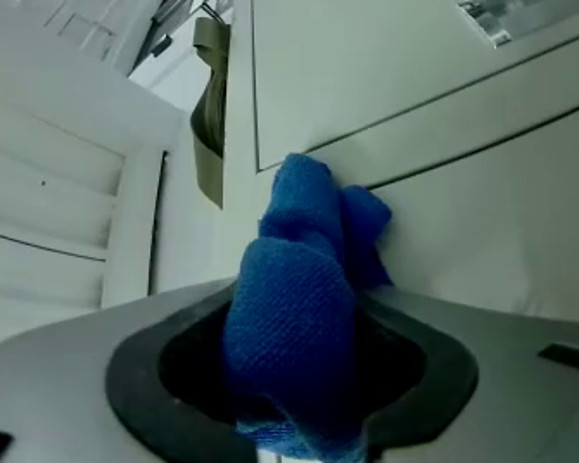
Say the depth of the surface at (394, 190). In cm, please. 11.2 cm
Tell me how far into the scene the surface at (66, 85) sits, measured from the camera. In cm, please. 69.5 cm
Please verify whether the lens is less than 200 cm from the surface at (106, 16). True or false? false
